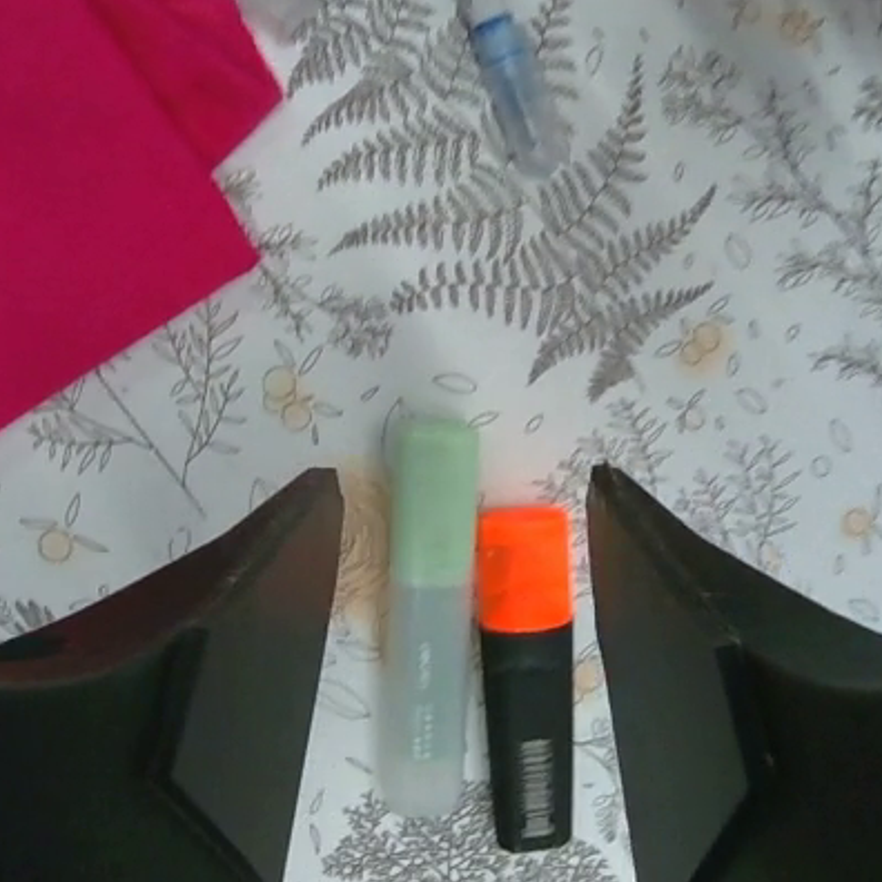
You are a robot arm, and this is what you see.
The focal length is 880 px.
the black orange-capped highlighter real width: 0.025 m
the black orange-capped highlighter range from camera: 0.245 m
